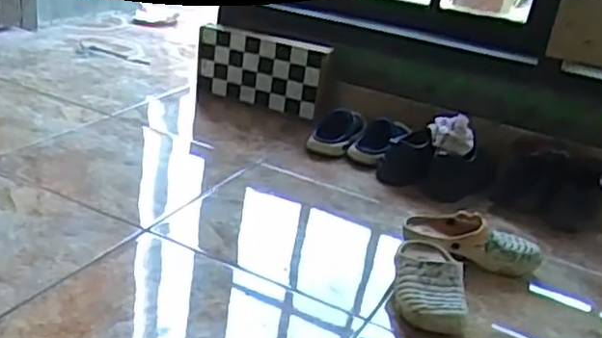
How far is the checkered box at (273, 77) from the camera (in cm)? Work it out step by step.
Edge pixels: (198, 58), (325, 84)
True size across the line of sight ≈ 32.8 cm
Apparent size = √((325 - 198)² + (84 - 58)²) = 130 px
Focal length ≈ 670 px
Distance = focal length · true size / apparent size = 670 · 32.8 / 130 = 169.0 cm
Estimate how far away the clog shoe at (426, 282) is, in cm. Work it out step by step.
Edge pixels: (430, 242), (430, 332)
True size across the line of sight ≈ 13.8 cm
Apparent size = 332 - 242 = 90 px
Distance = focal length · true size / apparent size = 670 · 13.8 / 90 = 102.7 cm
